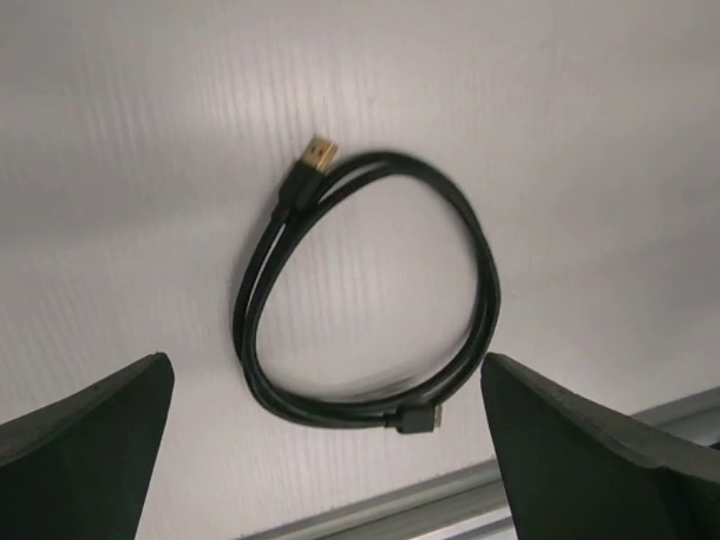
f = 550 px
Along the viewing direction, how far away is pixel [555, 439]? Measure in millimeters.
100
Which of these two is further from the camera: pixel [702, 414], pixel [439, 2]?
pixel [702, 414]
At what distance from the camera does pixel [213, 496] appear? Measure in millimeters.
262
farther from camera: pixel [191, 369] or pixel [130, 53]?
pixel [191, 369]
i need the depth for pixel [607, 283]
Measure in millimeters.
313
